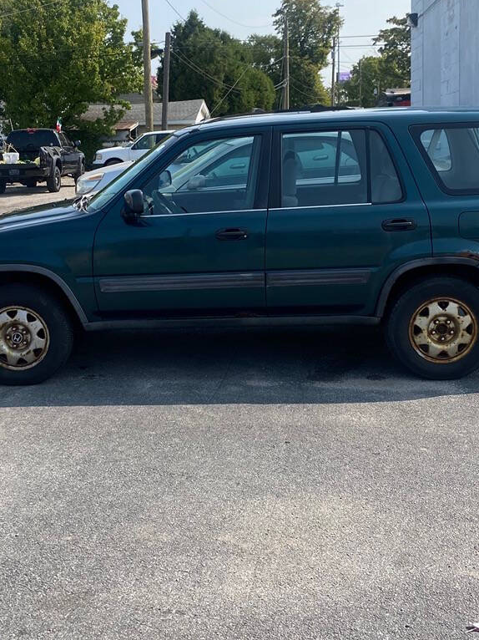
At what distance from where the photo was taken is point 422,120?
240 inches

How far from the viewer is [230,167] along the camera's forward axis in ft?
20.1

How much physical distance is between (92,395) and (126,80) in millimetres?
37307

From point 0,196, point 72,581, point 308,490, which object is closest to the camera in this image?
point 72,581

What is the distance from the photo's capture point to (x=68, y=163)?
90.5 feet

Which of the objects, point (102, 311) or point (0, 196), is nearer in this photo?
point (102, 311)

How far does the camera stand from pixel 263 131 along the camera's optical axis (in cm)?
608

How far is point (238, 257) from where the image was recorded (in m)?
6.04

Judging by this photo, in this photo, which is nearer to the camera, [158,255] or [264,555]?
[264,555]

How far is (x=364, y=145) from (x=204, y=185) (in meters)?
1.12

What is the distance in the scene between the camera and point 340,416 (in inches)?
218

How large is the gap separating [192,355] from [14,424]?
1800 millimetres

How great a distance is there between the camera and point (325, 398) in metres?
5.88

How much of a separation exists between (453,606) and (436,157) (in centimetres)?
344

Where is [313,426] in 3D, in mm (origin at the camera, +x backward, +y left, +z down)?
(-5366, -432, 624)

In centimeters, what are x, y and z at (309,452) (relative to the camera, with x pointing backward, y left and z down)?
(-497, -38, 72)

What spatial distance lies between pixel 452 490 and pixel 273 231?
7.37 feet

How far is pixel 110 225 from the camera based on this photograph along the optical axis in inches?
238

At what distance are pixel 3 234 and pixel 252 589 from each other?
11.0ft

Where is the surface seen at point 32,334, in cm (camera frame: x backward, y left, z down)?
(-613, 143, 10)

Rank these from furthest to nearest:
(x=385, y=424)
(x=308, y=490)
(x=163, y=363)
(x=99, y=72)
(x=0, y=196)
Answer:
(x=99, y=72) > (x=0, y=196) > (x=163, y=363) > (x=385, y=424) > (x=308, y=490)

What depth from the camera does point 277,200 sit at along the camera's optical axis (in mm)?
6082

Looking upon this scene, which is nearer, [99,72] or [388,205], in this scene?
[388,205]
